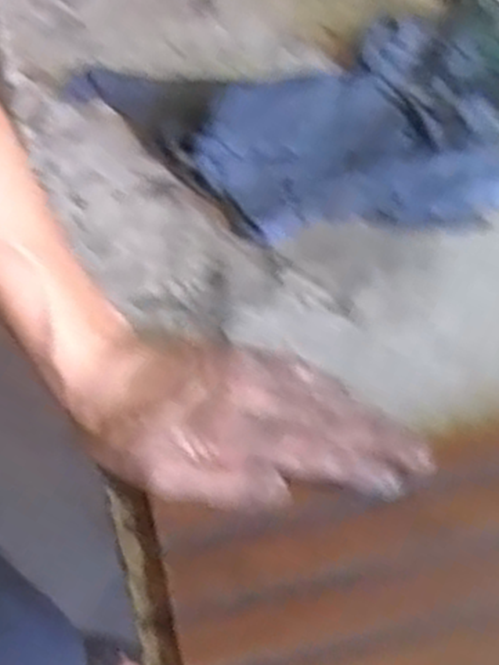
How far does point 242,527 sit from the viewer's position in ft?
1.486

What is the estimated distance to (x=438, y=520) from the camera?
45.6 cm

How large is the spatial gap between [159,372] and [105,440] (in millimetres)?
41

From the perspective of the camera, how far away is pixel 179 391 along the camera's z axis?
1.495ft

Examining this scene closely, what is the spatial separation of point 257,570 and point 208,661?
0.152 ft

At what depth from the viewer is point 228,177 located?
0.581m

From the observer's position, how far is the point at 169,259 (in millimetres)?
562

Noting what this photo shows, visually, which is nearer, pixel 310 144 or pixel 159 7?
pixel 310 144

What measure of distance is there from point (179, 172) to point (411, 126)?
0.495 ft

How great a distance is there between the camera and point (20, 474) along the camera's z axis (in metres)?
1.417

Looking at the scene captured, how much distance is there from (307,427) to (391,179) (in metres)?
0.187

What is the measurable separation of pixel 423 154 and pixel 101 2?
0.272 meters

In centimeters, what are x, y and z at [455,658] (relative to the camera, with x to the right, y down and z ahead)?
(9.1, 14.5, 42.9)

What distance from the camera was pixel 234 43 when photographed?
669mm

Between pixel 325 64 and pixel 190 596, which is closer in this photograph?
pixel 190 596

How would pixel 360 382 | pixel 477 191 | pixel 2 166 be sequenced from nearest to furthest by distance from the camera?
pixel 2 166 < pixel 360 382 < pixel 477 191

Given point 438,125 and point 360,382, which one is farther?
point 438,125

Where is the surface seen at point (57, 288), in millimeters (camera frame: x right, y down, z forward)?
(-90, -21, 448)

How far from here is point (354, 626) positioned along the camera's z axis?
435mm

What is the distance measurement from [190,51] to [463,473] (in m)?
0.361

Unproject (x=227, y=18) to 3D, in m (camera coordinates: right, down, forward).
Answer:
(-0.016, -0.229, 0.688)

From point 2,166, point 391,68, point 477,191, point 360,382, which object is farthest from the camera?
point 391,68

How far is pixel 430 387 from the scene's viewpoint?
20.33 inches
